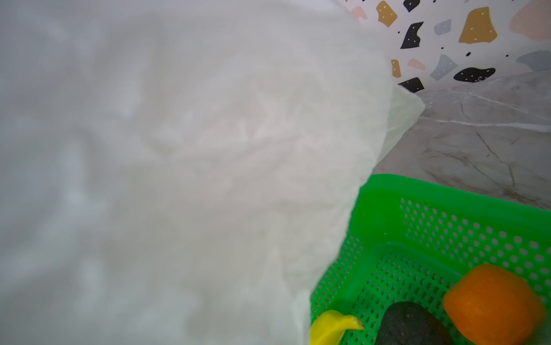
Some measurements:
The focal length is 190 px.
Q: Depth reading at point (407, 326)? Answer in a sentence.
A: Point (407, 326) sits 17.0 cm from the camera.
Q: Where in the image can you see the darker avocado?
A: (411, 322)
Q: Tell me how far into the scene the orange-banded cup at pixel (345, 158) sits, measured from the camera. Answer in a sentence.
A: The camera can't see the orange-banded cup from here.
